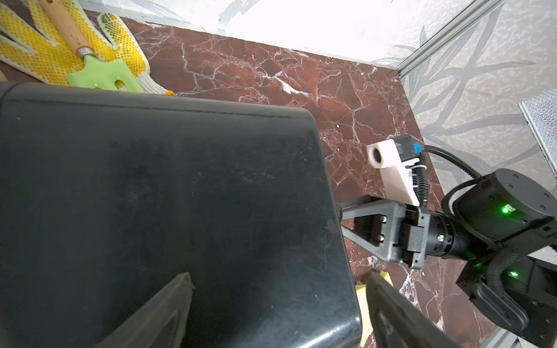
> What planar move lines the claw up with the green trowel at (99, 75), no forward motion? Measure in centimetres. A rough figure will do.
24 centimetres left, 8 centimetres up
> Along the gripper's axis, how far is the green trowel at (99, 75) ahead of the jaws? Measure in centimetres. A rough figure will do.
23 centimetres
